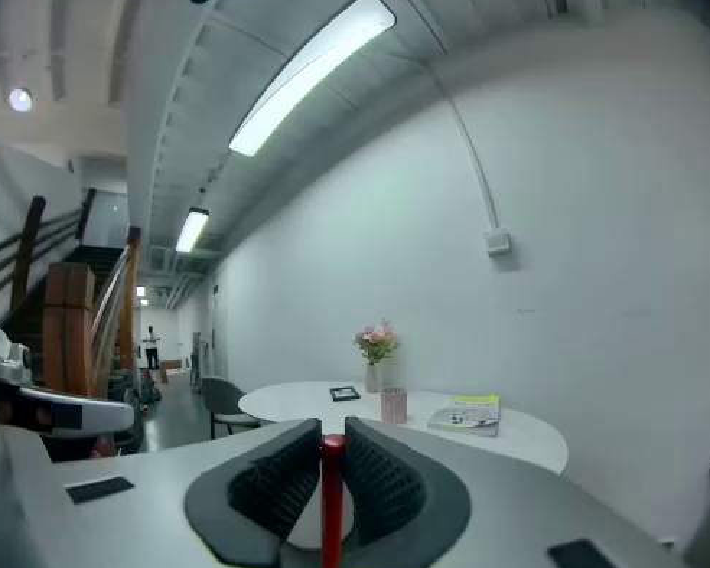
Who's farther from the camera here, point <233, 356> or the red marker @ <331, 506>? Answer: point <233, 356>
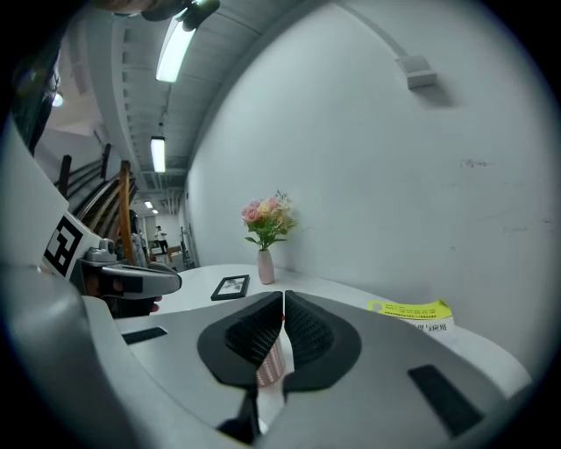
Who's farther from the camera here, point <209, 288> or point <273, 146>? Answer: point <273, 146>
